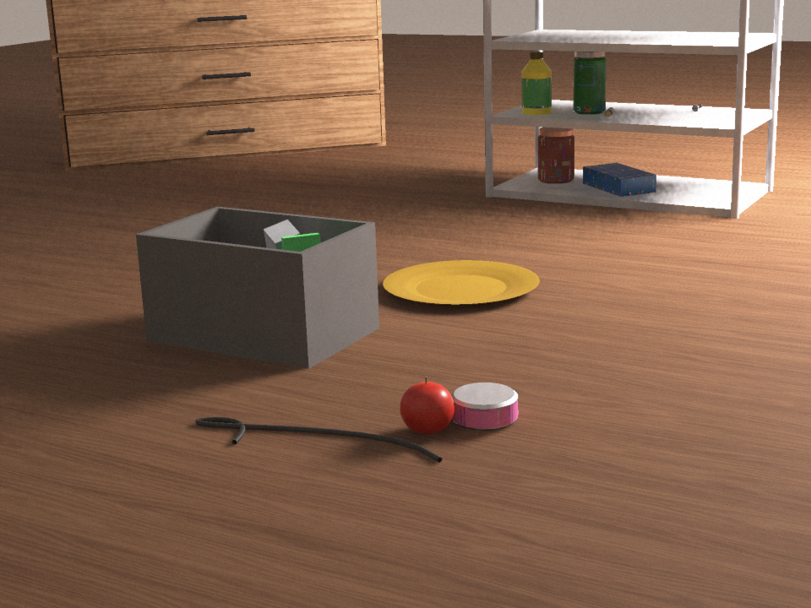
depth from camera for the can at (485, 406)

153 cm

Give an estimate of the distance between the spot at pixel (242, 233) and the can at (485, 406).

65 cm

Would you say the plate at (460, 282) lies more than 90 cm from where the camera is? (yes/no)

yes

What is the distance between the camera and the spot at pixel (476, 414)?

154 cm

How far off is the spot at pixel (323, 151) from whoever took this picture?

345 cm

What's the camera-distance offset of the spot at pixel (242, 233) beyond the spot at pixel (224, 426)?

44 cm

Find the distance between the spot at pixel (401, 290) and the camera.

210 cm

